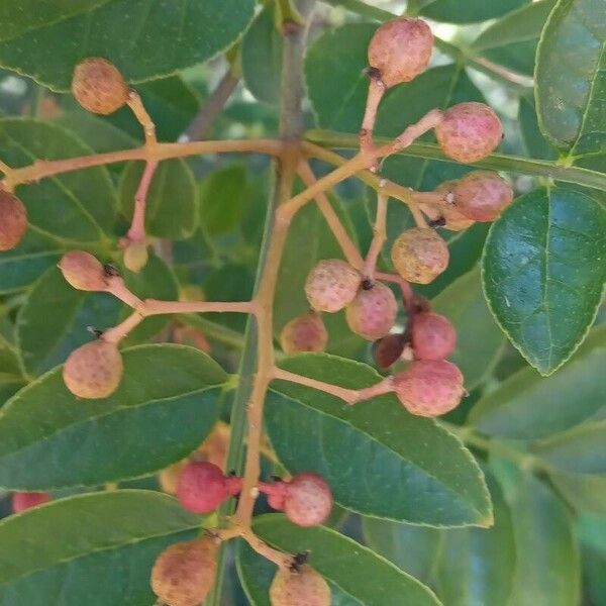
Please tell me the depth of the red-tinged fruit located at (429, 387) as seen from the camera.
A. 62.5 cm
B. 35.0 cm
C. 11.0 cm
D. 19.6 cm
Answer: C.
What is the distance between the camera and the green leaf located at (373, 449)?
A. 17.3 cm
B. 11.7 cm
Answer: B.
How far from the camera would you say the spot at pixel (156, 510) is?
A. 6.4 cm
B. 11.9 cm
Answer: B.
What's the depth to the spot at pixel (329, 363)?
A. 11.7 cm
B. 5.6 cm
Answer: A.
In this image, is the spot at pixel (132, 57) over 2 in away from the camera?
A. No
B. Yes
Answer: B.
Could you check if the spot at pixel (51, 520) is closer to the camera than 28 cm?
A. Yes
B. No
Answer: A.
